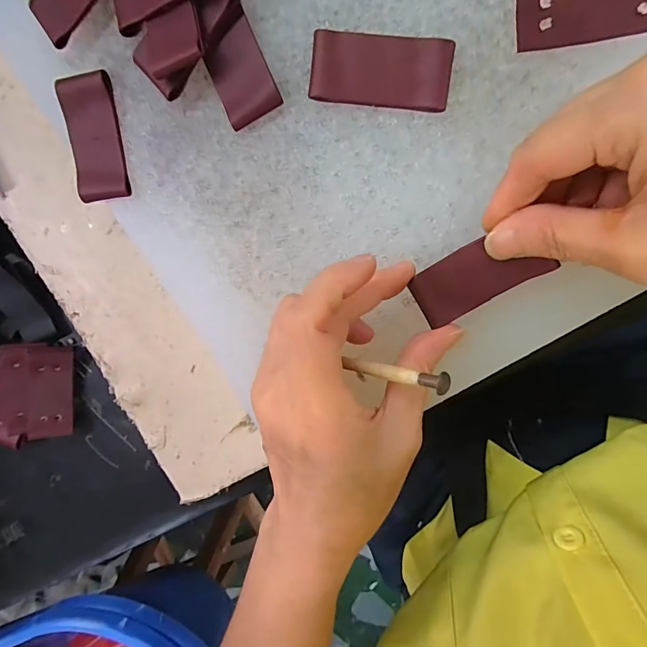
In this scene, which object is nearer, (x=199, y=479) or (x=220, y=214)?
(x=220, y=214)

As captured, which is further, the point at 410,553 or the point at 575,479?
the point at 410,553

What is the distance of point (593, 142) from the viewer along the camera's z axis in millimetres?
124

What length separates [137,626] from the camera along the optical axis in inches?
14.21

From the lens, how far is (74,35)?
207mm

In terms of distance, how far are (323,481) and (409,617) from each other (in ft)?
0.50

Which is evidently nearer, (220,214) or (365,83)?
(365,83)

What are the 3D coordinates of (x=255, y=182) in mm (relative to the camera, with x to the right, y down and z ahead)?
(-34, -70, 205)

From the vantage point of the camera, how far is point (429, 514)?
345mm

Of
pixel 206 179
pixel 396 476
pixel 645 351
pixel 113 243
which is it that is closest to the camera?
pixel 396 476

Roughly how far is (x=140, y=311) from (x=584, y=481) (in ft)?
0.88

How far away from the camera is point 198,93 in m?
0.20

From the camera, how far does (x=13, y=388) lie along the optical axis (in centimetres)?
28.8

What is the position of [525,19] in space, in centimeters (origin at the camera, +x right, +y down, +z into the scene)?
(8.4, -12.6, 17.1)

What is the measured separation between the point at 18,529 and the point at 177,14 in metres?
0.37

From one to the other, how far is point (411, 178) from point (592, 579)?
192mm

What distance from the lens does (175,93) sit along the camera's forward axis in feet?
0.66

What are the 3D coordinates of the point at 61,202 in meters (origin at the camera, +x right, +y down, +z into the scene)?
(-0.159, -0.073, 0.251)

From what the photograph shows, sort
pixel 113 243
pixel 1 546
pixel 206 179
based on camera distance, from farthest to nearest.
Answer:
pixel 1 546 > pixel 113 243 > pixel 206 179

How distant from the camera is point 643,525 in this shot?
18.4 centimetres

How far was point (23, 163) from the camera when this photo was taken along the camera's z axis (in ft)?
0.83

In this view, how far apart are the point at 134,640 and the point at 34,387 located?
247 millimetres

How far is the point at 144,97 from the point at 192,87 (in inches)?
1.05
